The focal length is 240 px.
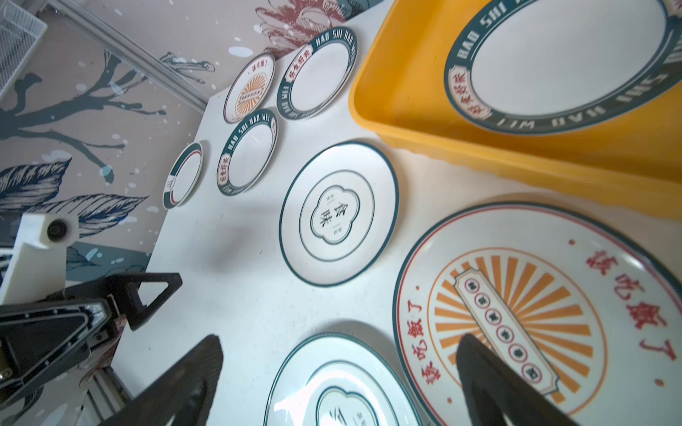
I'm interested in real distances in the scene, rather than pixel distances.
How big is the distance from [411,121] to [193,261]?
47.4cm

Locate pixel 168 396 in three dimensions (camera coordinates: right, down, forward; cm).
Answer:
(-4.7, 4.8, 6.6)

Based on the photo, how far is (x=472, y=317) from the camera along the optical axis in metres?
0.197

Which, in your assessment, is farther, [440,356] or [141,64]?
[141,64]

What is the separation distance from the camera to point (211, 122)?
2.209 feet

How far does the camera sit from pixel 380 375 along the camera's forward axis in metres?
0.215

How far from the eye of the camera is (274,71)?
520 mm

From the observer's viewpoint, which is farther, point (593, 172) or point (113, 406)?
point (113, 406)

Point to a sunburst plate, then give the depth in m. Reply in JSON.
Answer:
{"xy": [517, 320], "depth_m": 0.181}

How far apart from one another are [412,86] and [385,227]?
0.585ft

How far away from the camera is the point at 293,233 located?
1.119ft

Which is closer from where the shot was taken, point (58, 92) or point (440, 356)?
point (440, 356)

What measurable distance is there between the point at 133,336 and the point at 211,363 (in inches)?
25.19

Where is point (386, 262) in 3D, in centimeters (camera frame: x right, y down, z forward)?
(5.1, 5.4, 26.0)

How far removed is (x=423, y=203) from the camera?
0.841 feet

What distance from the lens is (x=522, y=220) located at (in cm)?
19.2

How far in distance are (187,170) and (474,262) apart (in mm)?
701

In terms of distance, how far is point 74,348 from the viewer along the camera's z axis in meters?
0.183
